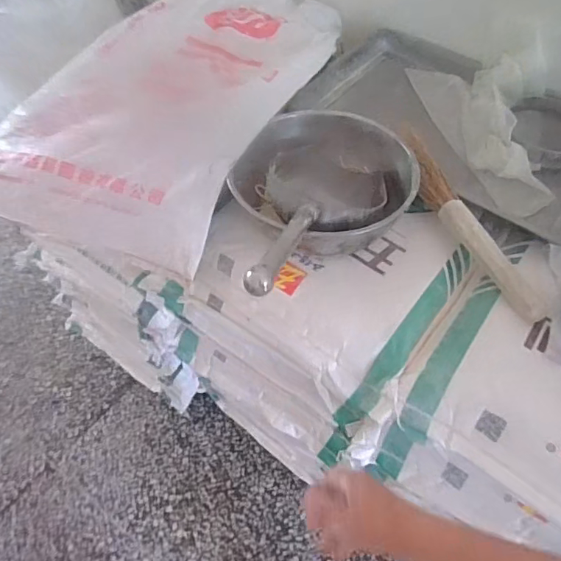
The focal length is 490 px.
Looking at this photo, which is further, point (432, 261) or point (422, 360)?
point (432, 261)

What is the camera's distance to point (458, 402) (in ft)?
2.11

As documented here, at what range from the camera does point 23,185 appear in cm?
82.3

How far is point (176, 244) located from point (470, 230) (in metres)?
0.45

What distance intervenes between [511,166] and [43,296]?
1.60 metres

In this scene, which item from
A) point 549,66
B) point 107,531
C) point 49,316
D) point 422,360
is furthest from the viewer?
point 49,316

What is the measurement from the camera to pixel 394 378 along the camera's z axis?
680 millimetres

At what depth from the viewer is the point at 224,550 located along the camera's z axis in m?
1.32

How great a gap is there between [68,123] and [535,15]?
88.7 cm

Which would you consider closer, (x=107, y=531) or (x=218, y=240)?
(x=218, y=240)

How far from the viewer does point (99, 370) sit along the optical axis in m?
1.65

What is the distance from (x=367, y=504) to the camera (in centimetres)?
49.6

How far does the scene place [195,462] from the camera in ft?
4.78

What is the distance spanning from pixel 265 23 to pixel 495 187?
616 millimetres

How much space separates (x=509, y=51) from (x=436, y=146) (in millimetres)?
260

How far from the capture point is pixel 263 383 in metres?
1.01

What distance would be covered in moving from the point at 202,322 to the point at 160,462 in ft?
2.29

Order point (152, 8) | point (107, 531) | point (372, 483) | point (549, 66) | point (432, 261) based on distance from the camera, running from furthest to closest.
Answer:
point (107, 531)
point (152, 8)
point (549, 66)
point (432, 261)
point (372, 483)

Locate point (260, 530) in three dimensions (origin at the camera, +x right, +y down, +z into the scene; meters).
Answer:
(-0.043, 0.649, 1.343)

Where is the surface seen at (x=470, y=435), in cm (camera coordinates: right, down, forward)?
(25.3, 20.6, 63.8)

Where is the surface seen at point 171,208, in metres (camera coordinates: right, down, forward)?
(-0.156, -0.107, 0.743)

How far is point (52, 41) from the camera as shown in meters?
1.37

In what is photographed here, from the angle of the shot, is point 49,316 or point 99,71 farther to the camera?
point 49,316
